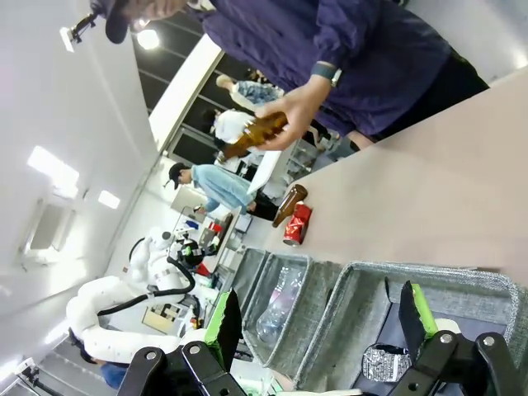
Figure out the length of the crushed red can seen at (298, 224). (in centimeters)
Roughly 12.2 centimeters.
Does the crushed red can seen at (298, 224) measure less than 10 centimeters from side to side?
Yep
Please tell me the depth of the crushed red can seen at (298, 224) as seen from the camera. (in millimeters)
I'd say 830 millimeters.
